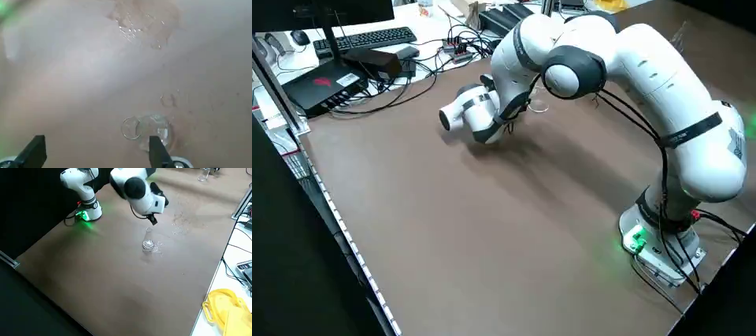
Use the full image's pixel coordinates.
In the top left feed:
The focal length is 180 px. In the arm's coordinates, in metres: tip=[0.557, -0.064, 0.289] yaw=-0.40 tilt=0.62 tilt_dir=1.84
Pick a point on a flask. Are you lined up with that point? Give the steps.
Flask: at (150, 130)
Going straight down, the gripper lands at: (158, 140)
Error right in the picture ~ -0.017 m
Error up in the picture ~ 0.022 m
Picture right, in the arm's axes = (cos(yaw), sin(yaw)) = (cos(-0.40), sin(-0.40)) = (0.921, -0.389)
Picture up, in the arm's axes = (-sin(yaw), cos(yaw)) = (0.389, 0.921)
Move = error right * picture right + error up * picture up = -0.017 * (0.921, -0.389) + 0.022 * (0.389, 0.921) = (-0.007, 0.027) m
Goal = tip + move = (0.557, -0.064) + (-0.007, 0.027) = (0.550, -0.037) m
Length of the move = sqrt((-0.007)**2 + 0.027**2) = 0.028 m
Lined up (within 0.02 m)? 0.028 >= 0.02, so no
